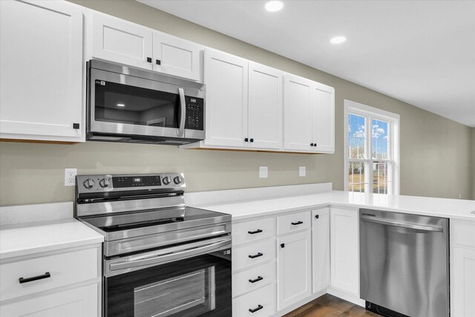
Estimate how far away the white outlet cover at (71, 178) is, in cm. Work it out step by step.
Endpoints: (70, 168), (70, 186)
True size ≈ 12.0 cm
Size in pixels = 186 - 168 = 18 px
Focal length ≈ 310 px
Distance = focal length * true size / size in pixels = 310 * 12.0 / 18 = 206.7 cm
